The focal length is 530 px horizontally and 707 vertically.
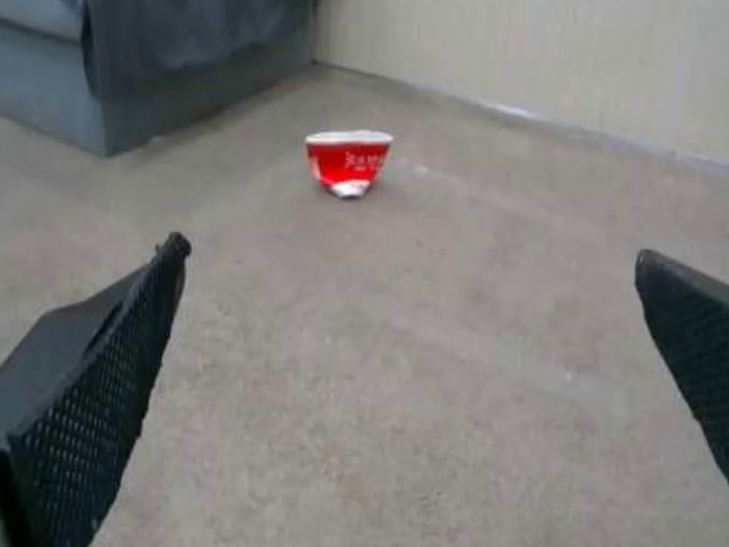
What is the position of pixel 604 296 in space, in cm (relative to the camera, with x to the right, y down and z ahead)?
(35.5, 2.6, 77.5)

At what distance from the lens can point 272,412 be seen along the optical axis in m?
0.573

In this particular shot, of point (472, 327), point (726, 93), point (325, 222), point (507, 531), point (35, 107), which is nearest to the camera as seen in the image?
point (507, 531)

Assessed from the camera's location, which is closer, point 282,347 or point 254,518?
point 254,518

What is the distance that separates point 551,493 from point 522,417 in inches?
3.34

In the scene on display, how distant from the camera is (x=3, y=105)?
3.720 feet

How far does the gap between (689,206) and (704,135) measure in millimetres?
262

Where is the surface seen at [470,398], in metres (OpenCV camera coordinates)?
(0.122, 0.107, 0.602)

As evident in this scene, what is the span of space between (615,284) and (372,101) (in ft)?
2.511

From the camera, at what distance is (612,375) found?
643 millimetres

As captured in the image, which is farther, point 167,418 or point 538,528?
point 167,418

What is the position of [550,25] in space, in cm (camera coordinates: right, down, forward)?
(45.6, -45.3, 128.6)

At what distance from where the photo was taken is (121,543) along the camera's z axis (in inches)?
17.76

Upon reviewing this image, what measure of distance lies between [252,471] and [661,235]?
0.789 meters

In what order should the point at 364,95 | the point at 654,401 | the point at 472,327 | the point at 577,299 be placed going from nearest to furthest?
the point at 654,401 < the point at 472,327 < the point at 577,299 < the point at 364,95

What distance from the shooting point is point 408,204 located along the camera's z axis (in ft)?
3.178

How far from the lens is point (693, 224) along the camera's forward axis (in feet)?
3.236

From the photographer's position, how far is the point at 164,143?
110.5 cm

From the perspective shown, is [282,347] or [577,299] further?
[577,299]

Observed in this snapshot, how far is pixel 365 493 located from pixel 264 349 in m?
0.210

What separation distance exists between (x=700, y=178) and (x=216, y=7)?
1.086 m

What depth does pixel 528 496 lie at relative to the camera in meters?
0.503

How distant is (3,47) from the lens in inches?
41.89
